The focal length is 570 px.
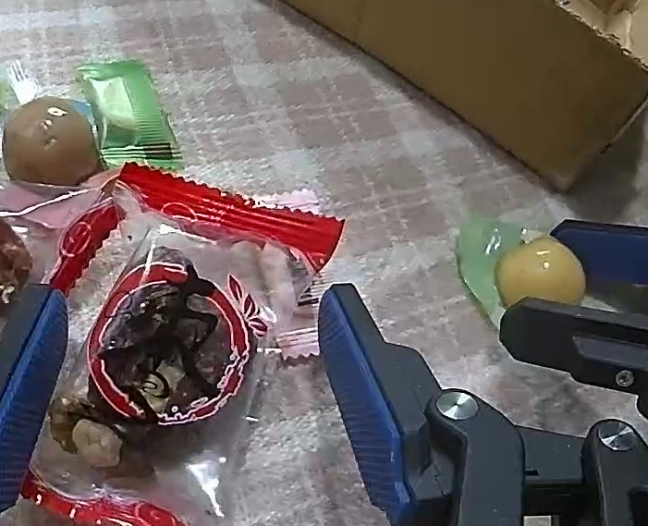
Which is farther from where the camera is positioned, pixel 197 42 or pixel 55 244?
pixel 197 42

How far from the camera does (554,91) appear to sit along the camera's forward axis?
172 millimetres

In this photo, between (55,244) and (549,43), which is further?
(549,43)

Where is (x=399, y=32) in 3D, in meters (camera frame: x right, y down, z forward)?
(0.029, -0.079, 0.187)

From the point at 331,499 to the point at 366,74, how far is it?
145 mm

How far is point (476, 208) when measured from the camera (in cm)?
18.7

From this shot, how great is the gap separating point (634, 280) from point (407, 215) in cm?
8.3

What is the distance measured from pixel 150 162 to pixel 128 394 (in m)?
0.075

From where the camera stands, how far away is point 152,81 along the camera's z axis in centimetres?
16.9

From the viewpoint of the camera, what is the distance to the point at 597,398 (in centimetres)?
16.5

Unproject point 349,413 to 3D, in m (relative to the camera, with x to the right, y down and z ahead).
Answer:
(0.006, 0.028, 0.104)

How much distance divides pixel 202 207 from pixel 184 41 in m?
0.084

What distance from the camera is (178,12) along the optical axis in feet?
0.619

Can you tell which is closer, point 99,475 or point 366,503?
point 99,475

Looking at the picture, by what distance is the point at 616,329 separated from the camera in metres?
0.132

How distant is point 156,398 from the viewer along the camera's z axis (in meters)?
0.106

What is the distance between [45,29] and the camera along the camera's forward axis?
0.166 meters

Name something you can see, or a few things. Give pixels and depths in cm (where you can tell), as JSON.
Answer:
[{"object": "clear red-edged date packet", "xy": [173, 359]}, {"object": "brown ball candy", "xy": [50, 141], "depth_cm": 13.4}]
